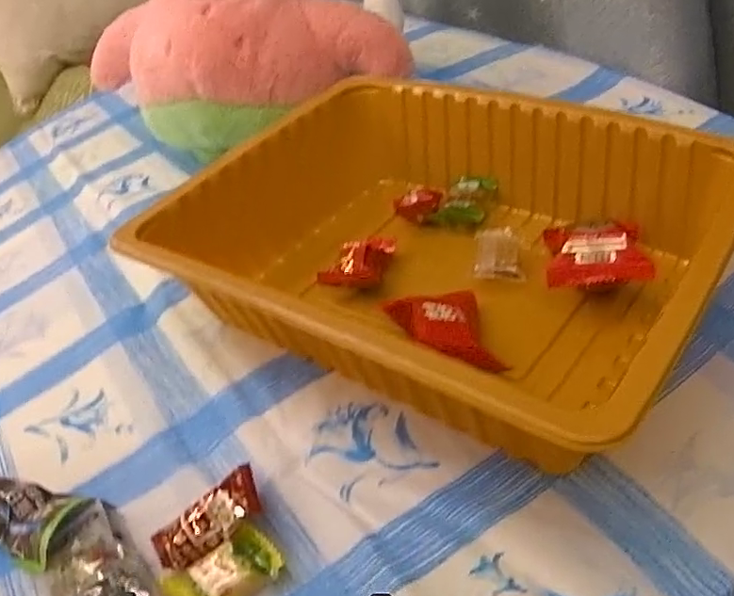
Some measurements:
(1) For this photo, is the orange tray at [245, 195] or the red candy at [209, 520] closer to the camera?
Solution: red candy
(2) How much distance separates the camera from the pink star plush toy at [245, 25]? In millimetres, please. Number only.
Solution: 453
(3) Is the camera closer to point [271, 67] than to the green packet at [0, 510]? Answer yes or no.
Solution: No
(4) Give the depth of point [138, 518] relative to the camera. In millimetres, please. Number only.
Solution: 293
